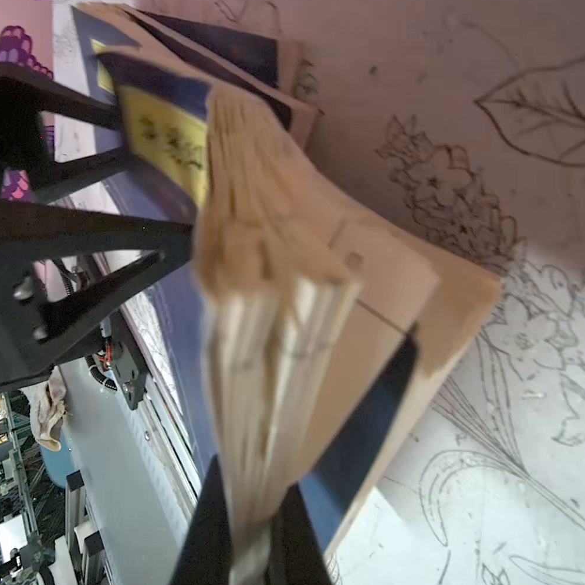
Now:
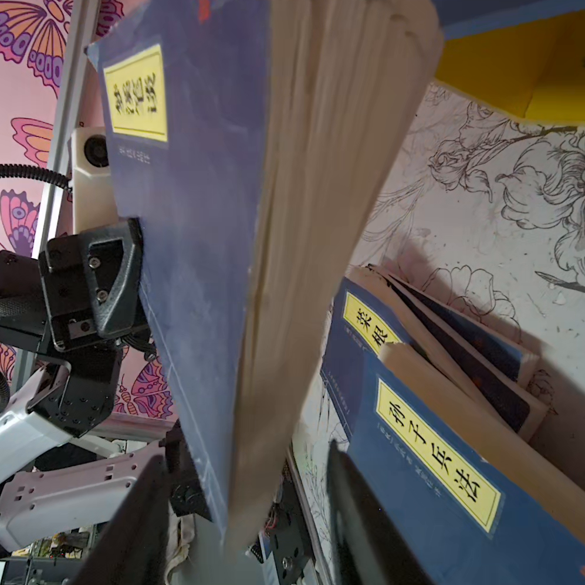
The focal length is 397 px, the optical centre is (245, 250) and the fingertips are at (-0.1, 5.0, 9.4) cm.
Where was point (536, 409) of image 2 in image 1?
[300, 112]
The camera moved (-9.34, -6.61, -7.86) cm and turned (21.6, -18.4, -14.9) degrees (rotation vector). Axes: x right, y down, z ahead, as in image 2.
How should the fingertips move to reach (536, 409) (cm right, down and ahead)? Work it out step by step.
Match in image 1: (300, 112)
Lens distortion: small, but non-square pixels can throw off triangulation
Depth by eye ≈ 23.3 cm
Right of the camera ≈ 17.1 cm
Down from the camera ≈ 8.8 cm
From the fingertips = (right, down, depth) − fingertips = (17.1, 8.8, 23.3) − (-0.1, 5.0, 9.4) = (17.2, 3.8, 13.9) cm
Between the fingers? no
